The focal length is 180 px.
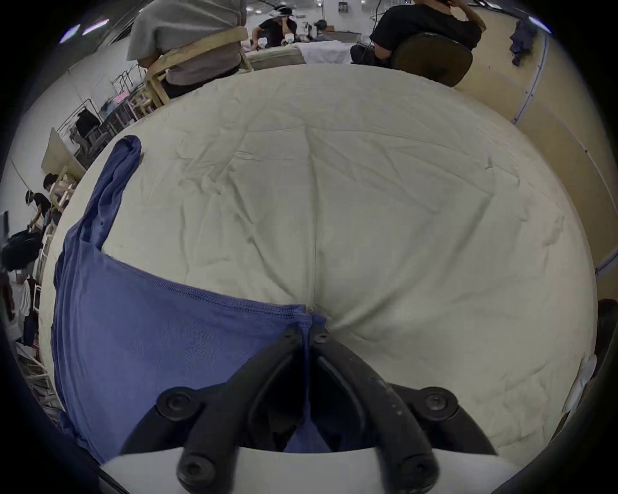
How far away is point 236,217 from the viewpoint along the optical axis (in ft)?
0.42

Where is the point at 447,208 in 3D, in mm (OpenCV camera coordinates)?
(112, -32, 118)

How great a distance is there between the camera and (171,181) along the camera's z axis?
158 mm

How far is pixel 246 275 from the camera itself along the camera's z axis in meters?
0.11

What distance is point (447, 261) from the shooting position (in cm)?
10.1

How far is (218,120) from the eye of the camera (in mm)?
213

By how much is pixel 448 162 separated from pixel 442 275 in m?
0.13

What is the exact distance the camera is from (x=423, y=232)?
0.365 feet

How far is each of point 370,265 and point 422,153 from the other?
0.14 meters

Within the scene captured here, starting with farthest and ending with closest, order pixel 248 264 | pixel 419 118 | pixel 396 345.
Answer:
pixel 419 118 > pixel 248 264 > pixel 396 345

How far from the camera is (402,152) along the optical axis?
0.486 feet

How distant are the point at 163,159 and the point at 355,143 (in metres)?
0.26

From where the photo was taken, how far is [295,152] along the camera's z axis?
0.505 feet

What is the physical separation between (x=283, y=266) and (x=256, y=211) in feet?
0.16

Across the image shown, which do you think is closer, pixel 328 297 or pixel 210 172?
pixel 328 297

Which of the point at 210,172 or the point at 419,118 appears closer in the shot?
the point at 210,172

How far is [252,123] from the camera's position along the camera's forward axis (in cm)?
19.1

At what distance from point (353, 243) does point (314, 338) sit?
0.06 meters

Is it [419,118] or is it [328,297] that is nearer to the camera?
[328,297]

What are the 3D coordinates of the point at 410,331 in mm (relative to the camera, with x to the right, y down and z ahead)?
(57, 47, 86)

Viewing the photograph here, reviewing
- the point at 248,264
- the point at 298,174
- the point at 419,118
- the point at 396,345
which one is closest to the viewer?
the point at 396,345

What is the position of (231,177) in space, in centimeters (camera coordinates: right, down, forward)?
(-7.0, -6.3, 14.7)

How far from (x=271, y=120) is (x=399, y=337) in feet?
0.83
